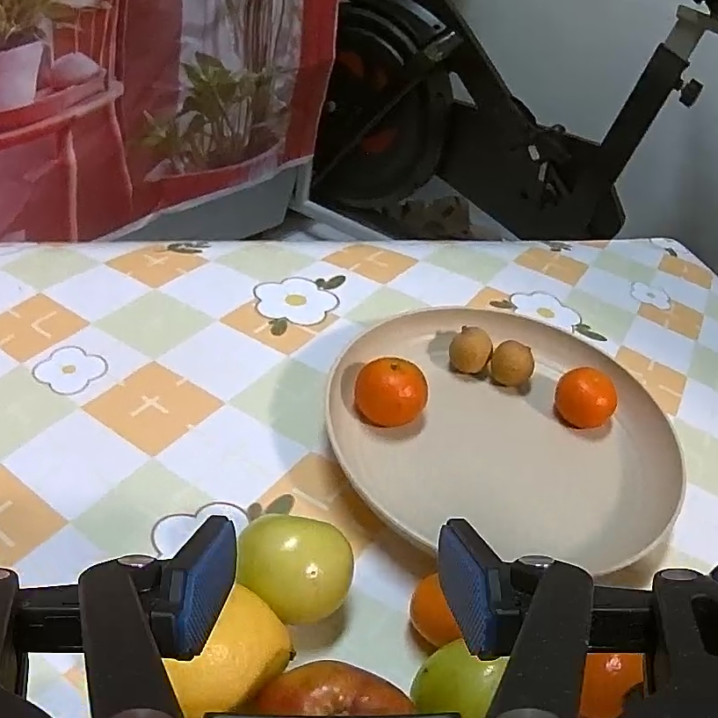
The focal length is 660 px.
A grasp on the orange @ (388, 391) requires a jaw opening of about 1.5 inches.
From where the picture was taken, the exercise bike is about 51.5 inches away.
